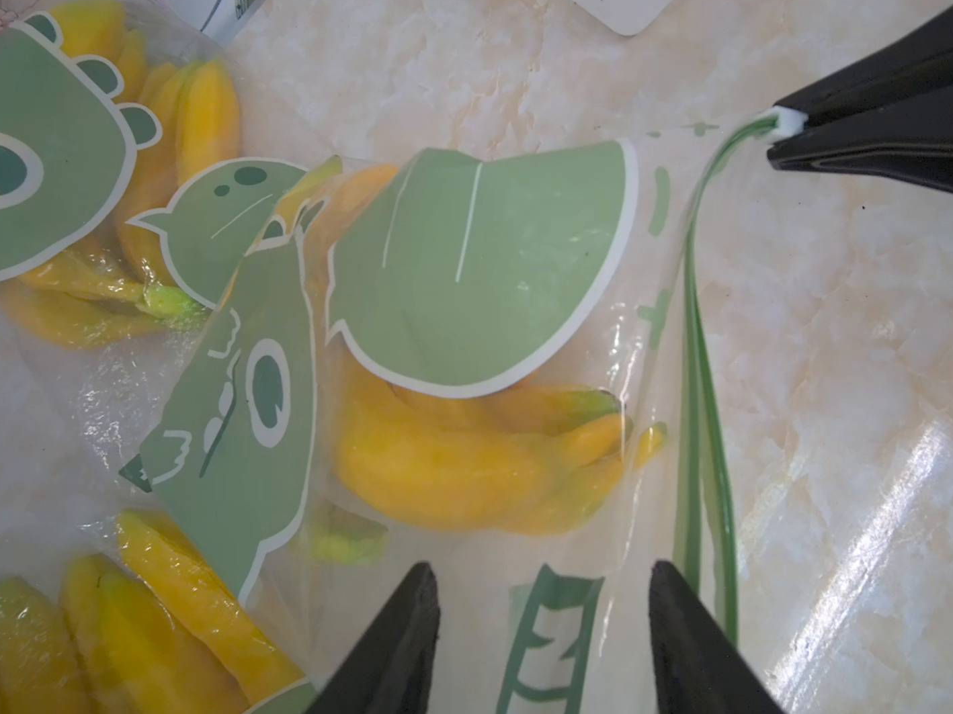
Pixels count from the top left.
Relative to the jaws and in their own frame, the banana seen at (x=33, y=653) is 24.5 cm to the left, 13.9 cm down and 6.6 cm forward.
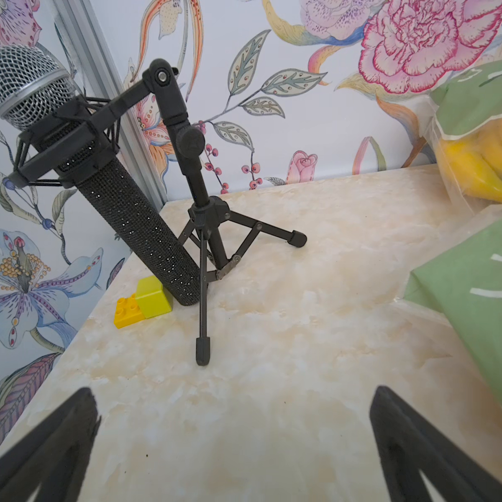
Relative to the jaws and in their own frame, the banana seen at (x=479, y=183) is 24.2 cm to the right, 1.2 cm up and 21.0 cm forward.
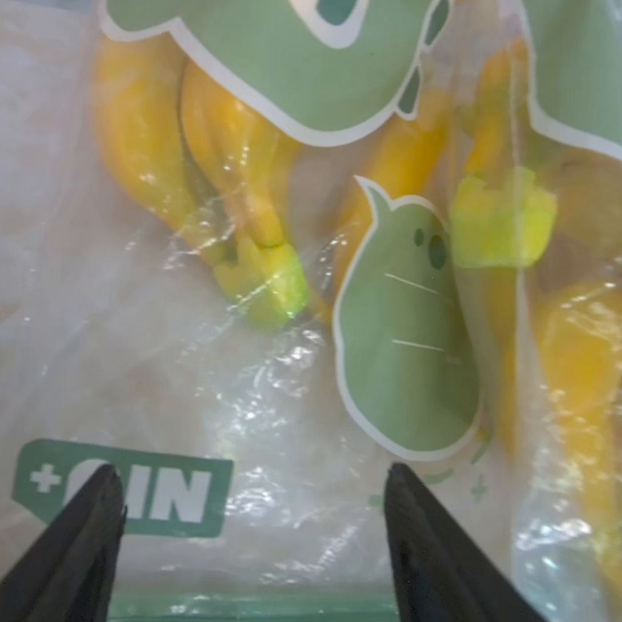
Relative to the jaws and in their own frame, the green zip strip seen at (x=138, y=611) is 4.0 cm to the left, 8.0 cm down and 1.4 cm forward.
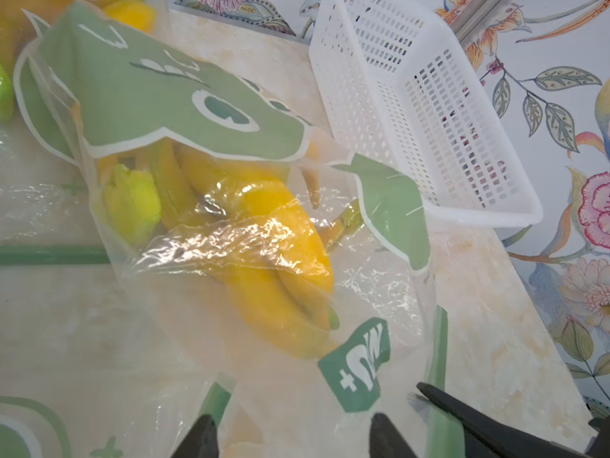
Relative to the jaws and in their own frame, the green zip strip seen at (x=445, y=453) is 6.0 cm to the right, 3.8 cm down and 1.8 cm forward.
